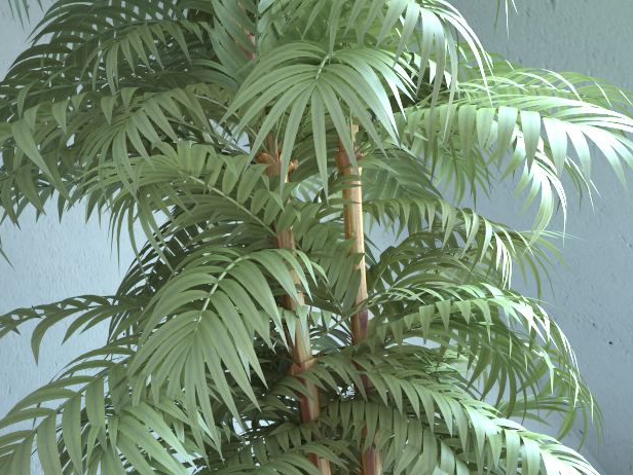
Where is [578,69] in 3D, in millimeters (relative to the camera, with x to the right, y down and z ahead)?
(527, -338, 1832)

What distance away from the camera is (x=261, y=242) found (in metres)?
1.13

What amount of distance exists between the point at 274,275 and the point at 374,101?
0.24 m

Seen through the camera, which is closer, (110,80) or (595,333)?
(110,80)

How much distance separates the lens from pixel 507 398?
2711mm

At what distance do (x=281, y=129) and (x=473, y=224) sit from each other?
0.93 feet

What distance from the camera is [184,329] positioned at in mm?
902

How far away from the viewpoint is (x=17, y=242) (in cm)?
205

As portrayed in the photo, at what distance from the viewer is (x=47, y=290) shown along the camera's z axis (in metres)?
2.07

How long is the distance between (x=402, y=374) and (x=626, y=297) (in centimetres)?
133

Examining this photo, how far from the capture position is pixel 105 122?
946 mm

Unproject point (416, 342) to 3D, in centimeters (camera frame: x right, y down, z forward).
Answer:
(28, 30, 257)

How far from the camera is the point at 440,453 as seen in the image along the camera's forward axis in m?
1.06

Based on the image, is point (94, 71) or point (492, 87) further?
point (492, 87)

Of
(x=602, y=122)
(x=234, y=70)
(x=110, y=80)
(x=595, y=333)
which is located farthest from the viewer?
(x=595, y=333)

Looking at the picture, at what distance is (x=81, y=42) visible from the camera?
4.25ft

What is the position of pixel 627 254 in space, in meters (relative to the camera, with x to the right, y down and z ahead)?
(0.73, 0.04, 2.11)

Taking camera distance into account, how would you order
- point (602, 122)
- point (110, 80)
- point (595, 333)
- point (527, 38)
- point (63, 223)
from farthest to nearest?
point (595, 333)
point (63, 223)
point (527, 38)
point (110, 80)
point (602, 122)

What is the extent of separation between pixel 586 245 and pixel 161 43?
132cm

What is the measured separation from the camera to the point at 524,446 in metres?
0.97

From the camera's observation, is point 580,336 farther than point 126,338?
Yes

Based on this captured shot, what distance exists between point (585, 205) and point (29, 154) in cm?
150

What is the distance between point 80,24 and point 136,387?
606 millimetres
